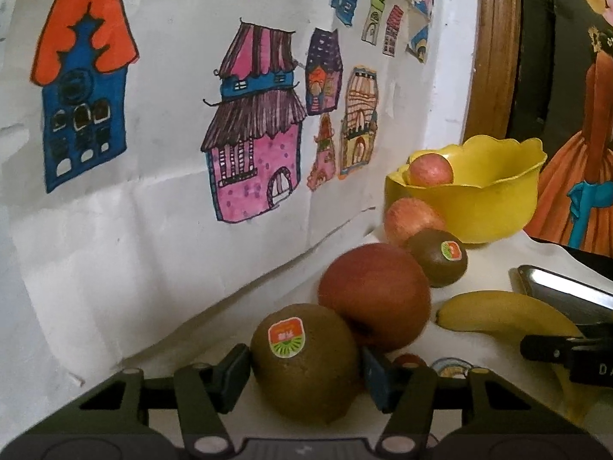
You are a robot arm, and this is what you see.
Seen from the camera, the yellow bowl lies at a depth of 12 inches.
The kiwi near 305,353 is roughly 2 inches across.
